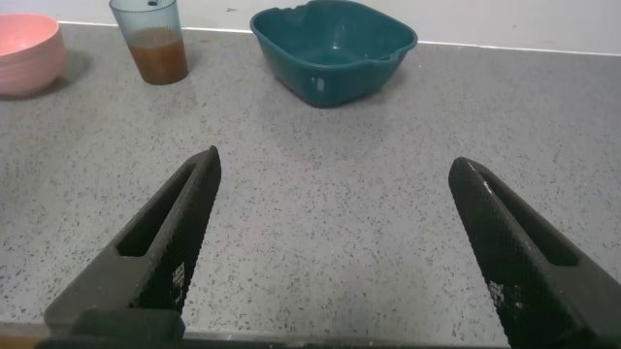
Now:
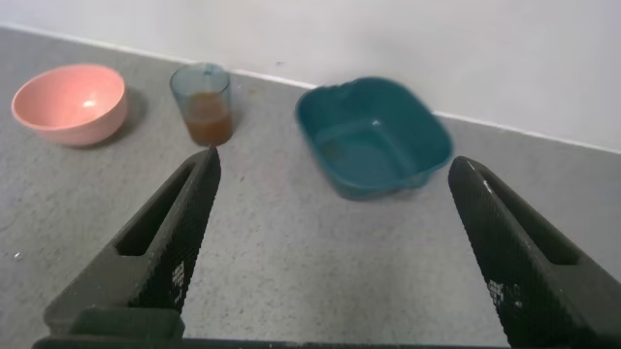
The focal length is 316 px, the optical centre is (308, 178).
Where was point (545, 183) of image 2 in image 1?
[512, 78]
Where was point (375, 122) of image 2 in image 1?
[334, 46]
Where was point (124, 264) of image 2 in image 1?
on the gripper
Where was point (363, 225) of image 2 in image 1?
[341, 125]
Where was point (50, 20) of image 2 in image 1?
out of view
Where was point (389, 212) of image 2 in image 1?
[366, 113]
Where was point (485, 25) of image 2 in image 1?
out of view
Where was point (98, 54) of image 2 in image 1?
hidden
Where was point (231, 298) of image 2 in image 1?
hidden
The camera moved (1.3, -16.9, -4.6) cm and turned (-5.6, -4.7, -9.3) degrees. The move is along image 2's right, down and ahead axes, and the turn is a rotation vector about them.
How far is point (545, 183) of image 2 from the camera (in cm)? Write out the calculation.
Same point in image 1: (512, 78)
Lens distortion: small
Corrected for the turn = (512, 78) rotated by (5.6, 4.7, 9.3) degrees = (576, 76)
Shift in y = 76 - 183 = -107 px
Pixels from centre = 76 - 178 = -102 px
Depth = (focal length · move down - pixels from centre · move ahead) / shift = (316 · (-16.9) - (-102) · (-4.6)) / (-107) = (-5340.4 - 469.2) / (-107) = -5809.6 / (-107) = 54.3 cm
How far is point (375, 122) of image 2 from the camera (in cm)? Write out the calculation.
Same point in image 1: (334, 46)
Lens distortion: small
Corrected for the turn = (334, 46) rotated by (5.6, 4.7, 9.3) degrees = (387, 15)
Shift in y = 15 - 122 = -107 px
Pixels from centre = 15 - 178 = -163 px
Depth = (focal length · move down - pixels from centre · move ahead) / shift = (316 · (-16.9) - (-163) · (-4.6)) / (-107) = (-5340.4 - 749.8) / (-107) = -6090.2 / (-107) = 56.9 cm
